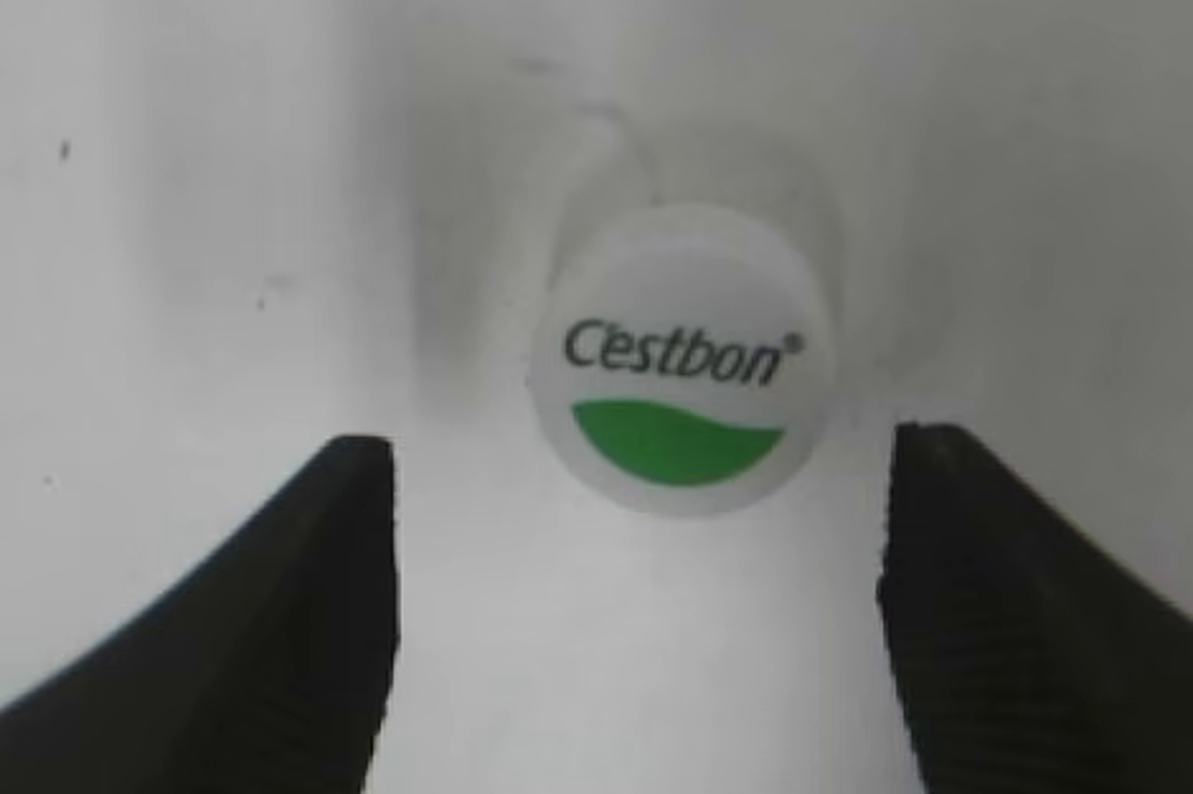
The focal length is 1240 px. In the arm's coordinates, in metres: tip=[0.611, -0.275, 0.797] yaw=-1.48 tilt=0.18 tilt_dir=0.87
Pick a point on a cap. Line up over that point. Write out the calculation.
Cap: pixel (681, 348)
Spot straight below the gripper: (646, 511)
Gap right in the picture ≈ 0.004 m
Gap up in the picture ≈ 0.026 m
Picture right, in the arm's axes = (cos(yaw), sin(yaw)) = (cos(-1.48), sin(-1.48)) = (0.091, -0.996)
Picture up, in the arm's axes = (-sin(yaw), cos(yaw)) = (0.996, 0.091)
Move = gap right * picture right + gap up * picture up = 0.004 * (0.091, -0.996) + 0.026 * (0.996, 0.091) = (0.026, -0.002) m
Target = tip + move = (0.611, -0.275) + (0.026, -0.002) = (0.637, -0.277) m
Distance to move = sqrt(0.026^2 + (-0.002)^2) = 0.026 m
Already lined up (within 0.02 m)? 0.026 >= 0.02, so no
